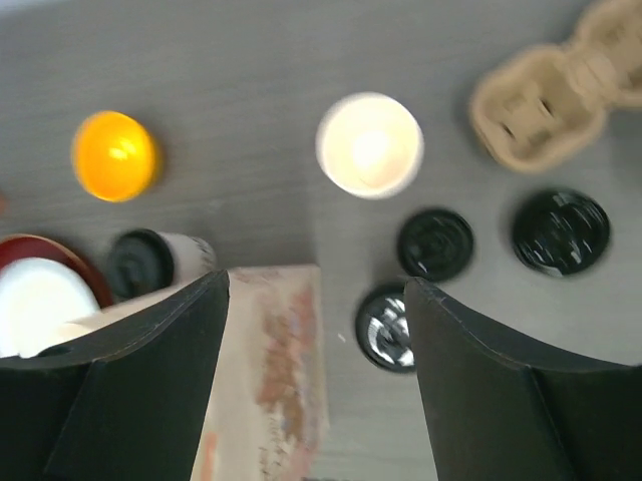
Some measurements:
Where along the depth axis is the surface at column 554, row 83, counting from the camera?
38.7 cm

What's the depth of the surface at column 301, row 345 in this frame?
42.0 cm

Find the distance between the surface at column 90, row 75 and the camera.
56.6 cm

